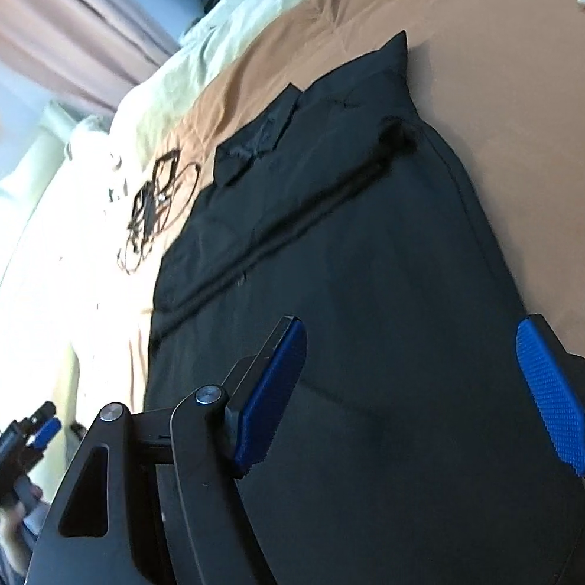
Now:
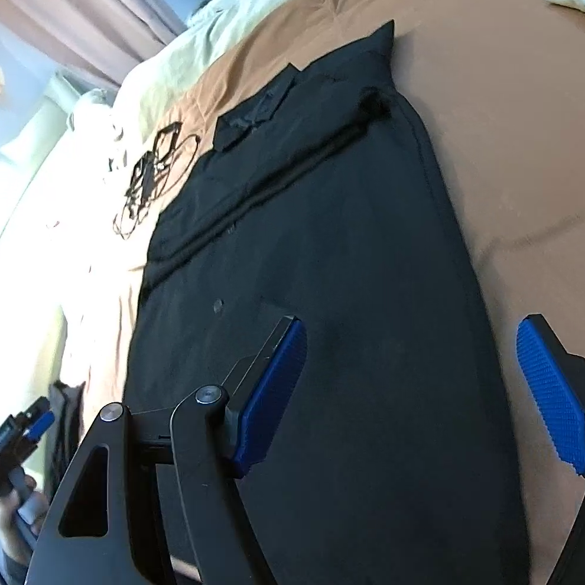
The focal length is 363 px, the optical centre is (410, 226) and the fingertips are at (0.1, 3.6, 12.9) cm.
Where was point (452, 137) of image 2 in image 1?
[496, 177]
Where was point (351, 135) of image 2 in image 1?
[371, 173]
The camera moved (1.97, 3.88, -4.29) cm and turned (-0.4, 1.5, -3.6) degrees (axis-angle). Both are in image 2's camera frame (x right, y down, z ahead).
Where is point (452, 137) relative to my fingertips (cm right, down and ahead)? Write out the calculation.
Same point in image 1: (496, 177)
Lens distortion: small
Corrected for the turn = (496, 177) rotated by (0.4, -1.5, 3.6) degrees = (489, 180)
Shift in y = 180 - 137 = 43 px
Pixels from centre = 180 - 226 = -46 px
Depth = (focal length · move down - pixels from centre · move ahead) / shift = (363 · 3.88 - (-46) · (-4.29)) / 43 = (1408.44 - 197.34) / 43 = 1211.1 / 43 = 28.2 cm
Right of the camera = (x - centre x) · depth / focal length = (452 - 410) · 28.2 / 363 = 3.3 cm
Down from the camera = (y - centre y) · depth / focal length = (137 - 226) · 28.2 / 363 = -6.9 cm
Offset = (right, down, depth) - fingertips = (3.3, -6.9, 28.2) - (0.1, 3.6, 12.9) = (3.2, -10.5, 15.3) cm
Would closing now pinch that exact spot? no
